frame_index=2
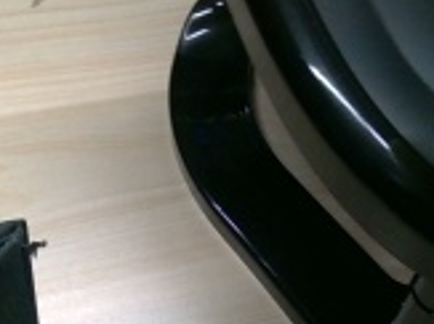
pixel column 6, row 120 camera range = 29 cm
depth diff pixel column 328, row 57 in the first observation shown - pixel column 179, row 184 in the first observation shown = -14 cm
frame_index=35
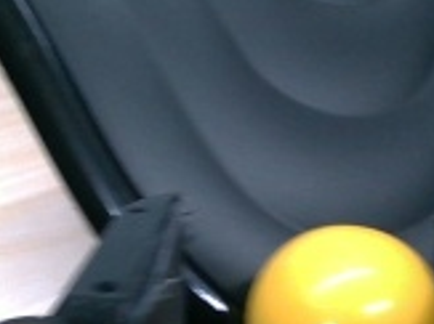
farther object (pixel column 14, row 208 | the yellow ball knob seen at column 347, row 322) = Pixel column 14, row 208
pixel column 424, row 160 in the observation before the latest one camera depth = 11 cm
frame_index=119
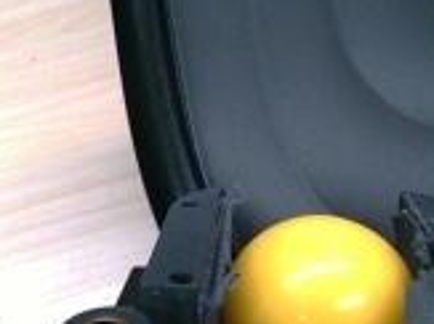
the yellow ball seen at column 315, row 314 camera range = 8 cm
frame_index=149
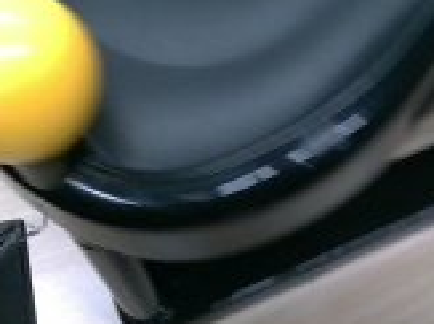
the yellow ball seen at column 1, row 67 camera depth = 10 cm
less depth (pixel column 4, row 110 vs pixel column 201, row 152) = Pixel column 4, row 110
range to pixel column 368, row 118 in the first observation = 12 cm
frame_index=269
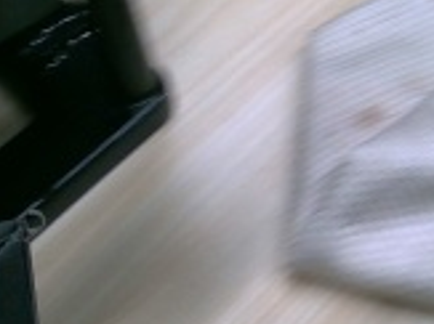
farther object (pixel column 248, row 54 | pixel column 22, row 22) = Pixel column 248, row 54
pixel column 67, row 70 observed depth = 22 cm
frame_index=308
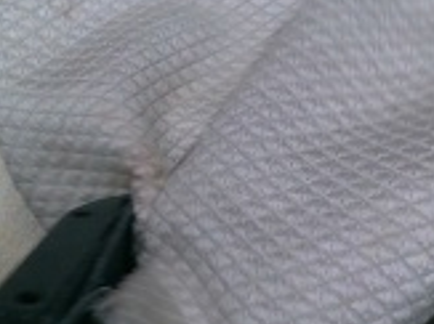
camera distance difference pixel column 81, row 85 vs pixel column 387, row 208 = 2 cm
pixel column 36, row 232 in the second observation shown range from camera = 28 cm
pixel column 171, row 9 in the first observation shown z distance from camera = 34 cm
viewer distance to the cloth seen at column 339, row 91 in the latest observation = 9 cm
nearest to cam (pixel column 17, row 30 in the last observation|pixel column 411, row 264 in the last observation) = Pixel column 411, row 264 in the last observation
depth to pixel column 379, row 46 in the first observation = 13 cm
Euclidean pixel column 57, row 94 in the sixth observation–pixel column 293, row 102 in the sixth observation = 4 cm
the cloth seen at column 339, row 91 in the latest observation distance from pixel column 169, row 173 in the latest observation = 3 cm
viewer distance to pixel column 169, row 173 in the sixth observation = 9 cm
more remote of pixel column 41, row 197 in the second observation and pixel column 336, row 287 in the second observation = Pixel column 41, row 197 in the second observation
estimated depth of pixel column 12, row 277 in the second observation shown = 26 cm
